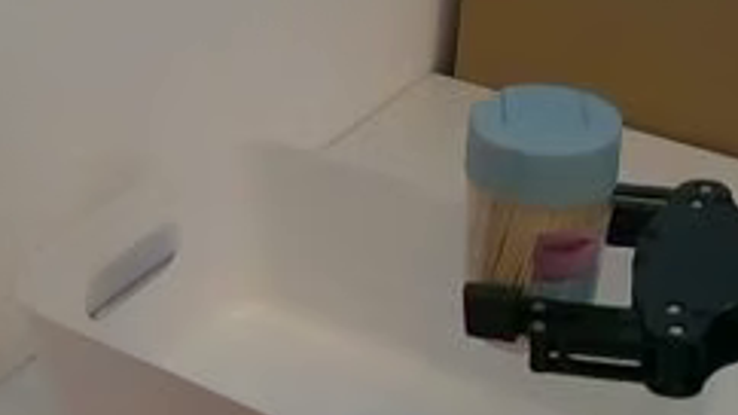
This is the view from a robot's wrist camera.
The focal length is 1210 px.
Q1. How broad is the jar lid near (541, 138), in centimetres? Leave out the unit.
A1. 4.9

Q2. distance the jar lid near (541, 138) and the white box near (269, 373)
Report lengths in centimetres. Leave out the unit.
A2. 32.3

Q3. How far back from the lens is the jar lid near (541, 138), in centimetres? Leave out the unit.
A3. 39.0

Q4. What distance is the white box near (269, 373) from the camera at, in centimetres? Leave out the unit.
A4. 67.8

